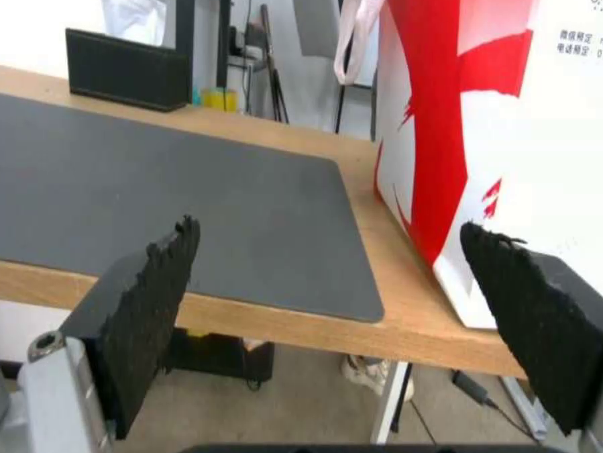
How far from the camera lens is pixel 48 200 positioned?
32.7 centimetres

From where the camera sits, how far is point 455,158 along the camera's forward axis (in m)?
0.254

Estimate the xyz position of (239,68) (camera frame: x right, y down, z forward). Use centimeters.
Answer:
(-35.8, -67.7, 186.8)

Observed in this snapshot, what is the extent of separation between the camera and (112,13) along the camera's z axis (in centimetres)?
67.2

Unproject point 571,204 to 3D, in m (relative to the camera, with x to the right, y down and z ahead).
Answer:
(0.191, -0.012, 0.224)

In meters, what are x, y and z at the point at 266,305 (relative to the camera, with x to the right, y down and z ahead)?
(-0.027, 0.046, 0.252)

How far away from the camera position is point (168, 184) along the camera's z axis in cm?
40.0

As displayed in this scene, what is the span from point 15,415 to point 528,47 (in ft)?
0.888

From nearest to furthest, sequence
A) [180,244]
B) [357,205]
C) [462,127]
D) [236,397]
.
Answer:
1. [180,244]
2. [462,127]
3. [357,205]
4. [236,397]

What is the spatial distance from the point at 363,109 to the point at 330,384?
82.81 inches

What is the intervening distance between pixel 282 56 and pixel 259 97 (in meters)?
0.451

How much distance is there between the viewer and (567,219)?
227mm

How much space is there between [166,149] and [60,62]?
1.738ft

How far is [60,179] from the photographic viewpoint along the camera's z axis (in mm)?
366

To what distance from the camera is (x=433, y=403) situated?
53.29 inches

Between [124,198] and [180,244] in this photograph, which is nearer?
[180,244]

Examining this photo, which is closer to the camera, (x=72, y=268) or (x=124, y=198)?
(x=72, y=268)

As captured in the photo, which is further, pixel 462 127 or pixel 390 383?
pixel 390 383

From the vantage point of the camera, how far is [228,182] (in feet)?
1.440

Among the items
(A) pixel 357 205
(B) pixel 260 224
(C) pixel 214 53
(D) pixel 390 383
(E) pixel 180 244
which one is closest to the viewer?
(E) pixel 180 244

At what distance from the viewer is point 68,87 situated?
2.360 ft

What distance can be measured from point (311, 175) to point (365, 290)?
25.6 cm

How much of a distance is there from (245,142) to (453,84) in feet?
1.364
